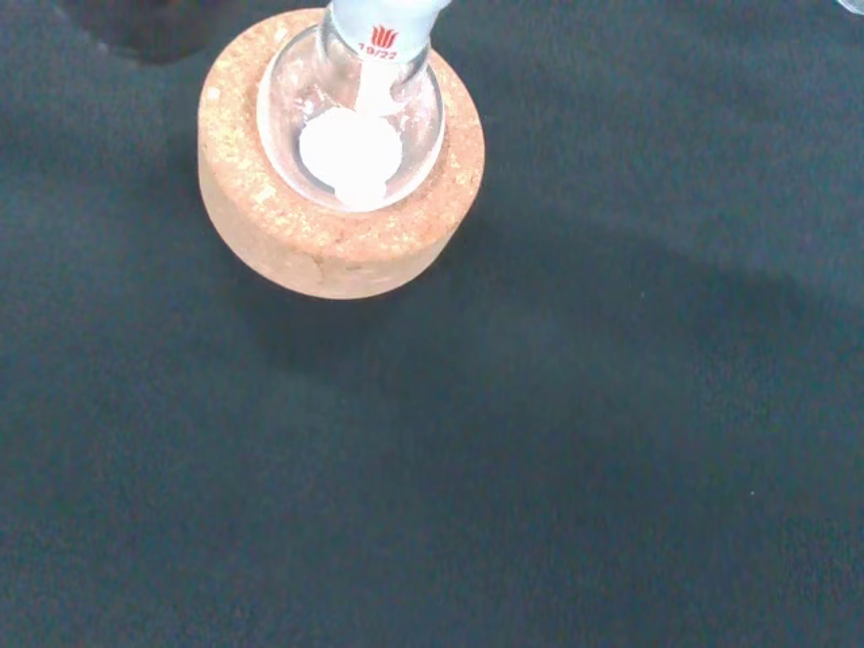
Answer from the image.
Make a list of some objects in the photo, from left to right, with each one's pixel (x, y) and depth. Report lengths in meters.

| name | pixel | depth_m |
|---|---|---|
| cork ring stand | [303, 246] | 0.212 |
| clear glass flask | [351, 118] | 0.207 |
| white powder | [355, 154] | 0.213 |

